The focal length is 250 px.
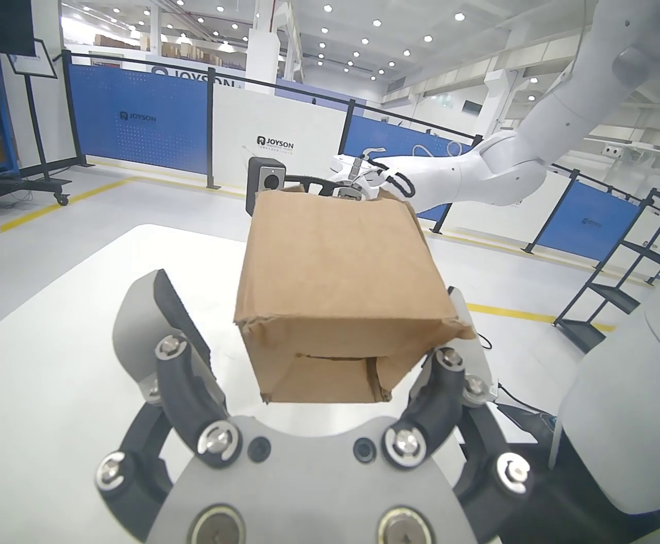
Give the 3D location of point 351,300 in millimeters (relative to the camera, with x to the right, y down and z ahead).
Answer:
(12, 8, 82)

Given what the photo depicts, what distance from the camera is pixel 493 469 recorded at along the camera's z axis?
61 mm

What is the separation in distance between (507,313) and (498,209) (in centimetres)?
193.4

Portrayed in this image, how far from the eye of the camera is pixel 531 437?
1.884 feet

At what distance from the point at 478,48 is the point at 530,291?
184.33 inches

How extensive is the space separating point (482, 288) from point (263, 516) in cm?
249.7

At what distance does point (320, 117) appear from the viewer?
247.2cm

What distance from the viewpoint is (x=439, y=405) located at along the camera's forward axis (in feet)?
0.240

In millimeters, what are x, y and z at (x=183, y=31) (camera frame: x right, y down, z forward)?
(-2466, -4592, 4231)

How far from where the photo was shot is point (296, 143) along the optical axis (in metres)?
2.603

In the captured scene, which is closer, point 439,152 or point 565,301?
point 565,301

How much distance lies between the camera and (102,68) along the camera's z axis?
2193 mm

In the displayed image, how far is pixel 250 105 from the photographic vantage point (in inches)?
95.02

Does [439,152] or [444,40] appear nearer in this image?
[439,152]

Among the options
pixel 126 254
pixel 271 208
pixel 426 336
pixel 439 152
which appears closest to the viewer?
pixel 426 336

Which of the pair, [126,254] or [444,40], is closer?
[126,254]

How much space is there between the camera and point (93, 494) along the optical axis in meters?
0.179

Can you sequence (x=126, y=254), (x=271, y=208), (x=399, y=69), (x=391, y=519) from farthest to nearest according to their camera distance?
(x=399, y=69) > (x=126, y=254) > (x=271, y=208) > (x=391, y=519)

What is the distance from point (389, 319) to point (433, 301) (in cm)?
1.8

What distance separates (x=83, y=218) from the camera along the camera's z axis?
170.3 cm

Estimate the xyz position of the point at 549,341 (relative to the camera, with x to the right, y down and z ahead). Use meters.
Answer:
(1.597, 0.440, 1.591)

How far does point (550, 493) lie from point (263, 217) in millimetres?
811

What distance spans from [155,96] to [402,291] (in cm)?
332.7
